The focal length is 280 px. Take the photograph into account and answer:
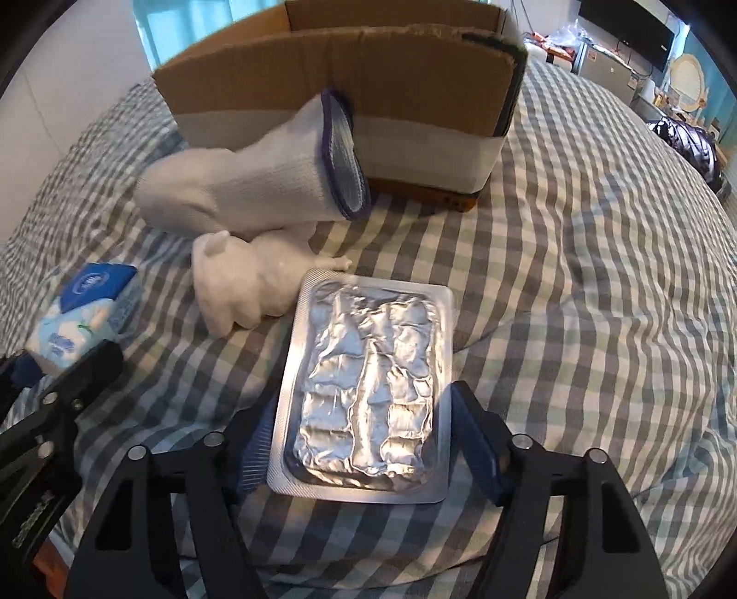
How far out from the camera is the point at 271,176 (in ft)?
0.325

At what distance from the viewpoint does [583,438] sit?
0.089m

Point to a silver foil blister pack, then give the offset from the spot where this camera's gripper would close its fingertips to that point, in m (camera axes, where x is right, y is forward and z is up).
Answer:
[368, 391], offset (-0.001, -0.028, 0.006)

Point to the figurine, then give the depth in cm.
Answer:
(249, 282), 11.4 cm

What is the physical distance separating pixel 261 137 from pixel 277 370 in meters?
0.131

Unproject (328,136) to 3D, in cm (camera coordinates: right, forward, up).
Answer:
(-1.5, 9.2, 6.5)

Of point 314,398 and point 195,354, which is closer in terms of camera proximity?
point 314,398

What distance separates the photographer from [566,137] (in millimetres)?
182

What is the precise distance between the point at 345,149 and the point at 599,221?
0.597 feet

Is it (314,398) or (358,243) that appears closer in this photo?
(314,398)

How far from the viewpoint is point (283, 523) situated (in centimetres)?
8.3

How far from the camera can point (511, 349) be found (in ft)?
0.373

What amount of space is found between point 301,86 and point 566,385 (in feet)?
0.592

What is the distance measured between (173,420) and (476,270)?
178 mm

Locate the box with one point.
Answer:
(351, 83)

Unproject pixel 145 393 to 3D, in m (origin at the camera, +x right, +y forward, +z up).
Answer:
(-0.126, 0.119, -0.047)

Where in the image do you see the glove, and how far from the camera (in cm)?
(258, 184), 10.2 cm

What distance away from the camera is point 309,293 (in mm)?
120

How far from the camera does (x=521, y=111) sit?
0.656 feet

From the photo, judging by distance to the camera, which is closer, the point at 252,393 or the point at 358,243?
the point at 252,393

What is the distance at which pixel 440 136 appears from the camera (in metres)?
0.113
